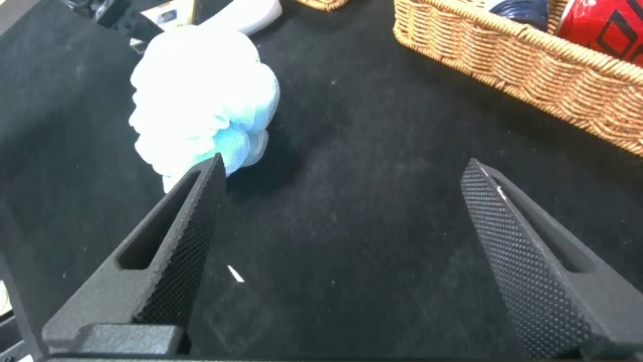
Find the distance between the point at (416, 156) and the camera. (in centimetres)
28.0 cm from the camera.
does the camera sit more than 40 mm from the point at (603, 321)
yep
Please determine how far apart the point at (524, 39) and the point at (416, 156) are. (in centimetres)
Around 11.1 cm, point to point.
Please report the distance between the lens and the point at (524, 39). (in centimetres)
Maybe 22.4 cm.
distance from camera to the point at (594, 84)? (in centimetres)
Estimated at 21.5 cm.
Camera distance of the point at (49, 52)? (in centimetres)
About 52.7 cm.
